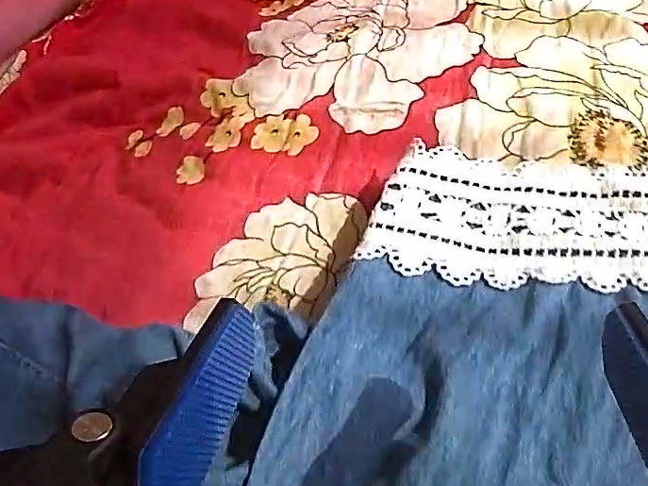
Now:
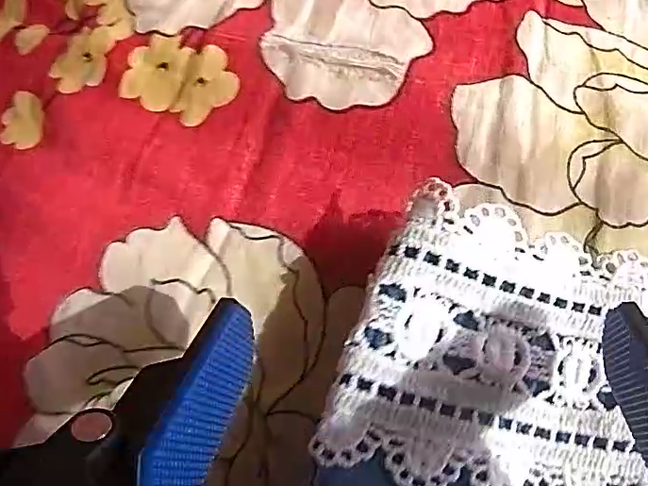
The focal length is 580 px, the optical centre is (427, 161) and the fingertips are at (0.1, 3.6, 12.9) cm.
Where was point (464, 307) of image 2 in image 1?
[432, 192]
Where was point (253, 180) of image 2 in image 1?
[329, 173]
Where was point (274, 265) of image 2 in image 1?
[341, 208]
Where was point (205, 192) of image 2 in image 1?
[303, 183]
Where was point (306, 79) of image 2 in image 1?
[354, 122]
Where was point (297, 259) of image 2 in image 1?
[354, 203]
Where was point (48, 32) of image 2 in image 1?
[201, 125]
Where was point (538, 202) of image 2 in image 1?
[484, 156]
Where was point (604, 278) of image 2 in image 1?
[514, 175]
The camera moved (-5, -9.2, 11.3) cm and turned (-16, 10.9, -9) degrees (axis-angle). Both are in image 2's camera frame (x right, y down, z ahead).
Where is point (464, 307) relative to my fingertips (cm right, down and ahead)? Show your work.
Match in image 1: (432, 192)
Lens distortion: small
With the camera's turn undone = (432, 192) rotated by (16, -10.9, 9) degrees = (327, 18)
Parallax in y = 18 − 307 = -289 px
Pixels from centre = 18 − 161 = -143 px
Depth = (focal length × move down − pixels from centre × move ahead) / parallax = (580 × (-9.2) − (-143) × 11.3) / (-289) = (-5336 − (-1615.9)) / (-289) = -3720.1 / (-289) = 12.9 cm
Right of the camera = (x − centre x) × depth / focal length = (464 − 427) × 12.9 / 580 = 0.8 cm
Down from the camera = (y − centre y) × depth / focal length = (307 − 161) × 12.9 / 580 = 3.2 cm
From the fingertips = (right, down, depth) − fingertips = (0.8, 3.2, 12.9) − (0.1, 3.6, 12.9) = (0.7, -0.4, 0.0) cm
Between the fingers? yes
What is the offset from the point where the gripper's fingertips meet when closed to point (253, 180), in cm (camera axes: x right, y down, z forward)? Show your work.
Match in image 1: (329, 173)
Lens distortion: small
With the camera's turn undone = (329, 173) rotated by (16, -10.9, 9) degrees = (216, -23)
Parallax in y = -23 − 180 = -203 px
Pixels from centre = -23 − 161 = -184 px
Depth = (focal length × move down − pixels from centre × move ahead) / parallax = (580 × (-9.2) − (-184) × 11.3) / (-203) = (-5336 − (-2079.2)) / (-203) = -3256.8 / (-203) = 16.0 cm
Right of the camera ≈ -5.0 cm
Down from the camera ≈ 0.5 cm
From the fingertips = (right, down, depth) − fingertips = (-5.0, 0.5, 16.0) − (0.1, 3.6, 12.9) = (-5.1, -3.1, 3.1) cm
Between the fingers? no
